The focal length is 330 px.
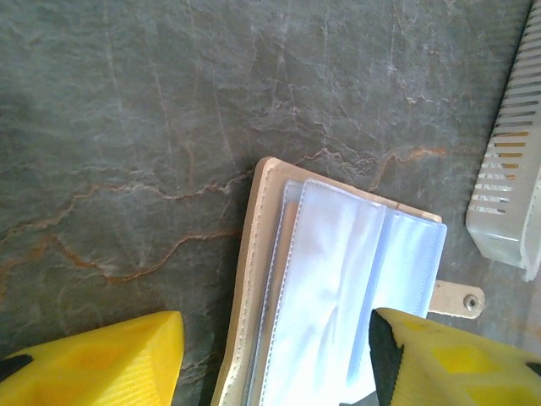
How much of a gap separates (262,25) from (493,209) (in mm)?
235

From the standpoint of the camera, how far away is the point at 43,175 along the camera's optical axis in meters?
0.07

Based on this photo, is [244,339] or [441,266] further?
[441,266]

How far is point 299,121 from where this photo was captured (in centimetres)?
12.1

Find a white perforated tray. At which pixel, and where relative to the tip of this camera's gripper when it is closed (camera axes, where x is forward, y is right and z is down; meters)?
(507, 194), offset (0.153, 0.179, -0.042)

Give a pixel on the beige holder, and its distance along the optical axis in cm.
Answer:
(254,280), 10.5 cm

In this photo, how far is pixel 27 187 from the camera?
0.07 metres

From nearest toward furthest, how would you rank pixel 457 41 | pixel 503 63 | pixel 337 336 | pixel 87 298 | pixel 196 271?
pixel 87 298 < pixel 196 271 < pixel 337 336 < pixel 457 41 < pixel 503 63

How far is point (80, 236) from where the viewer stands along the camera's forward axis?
0.253ft

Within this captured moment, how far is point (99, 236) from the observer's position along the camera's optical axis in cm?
8.0

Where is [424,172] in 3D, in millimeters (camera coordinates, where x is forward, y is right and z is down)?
(201, 96, -19)

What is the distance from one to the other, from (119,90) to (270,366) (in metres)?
0.10

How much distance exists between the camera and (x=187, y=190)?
9.4cm

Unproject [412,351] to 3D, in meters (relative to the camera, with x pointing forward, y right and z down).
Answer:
(0.066, 0.029, 0.030)

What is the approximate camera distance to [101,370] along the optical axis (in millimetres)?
63

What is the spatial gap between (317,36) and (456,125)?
0.507 feet

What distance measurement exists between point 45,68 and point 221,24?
4.8 cm

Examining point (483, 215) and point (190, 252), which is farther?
point (483, 215)

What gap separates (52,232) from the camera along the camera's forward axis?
0.240 ft
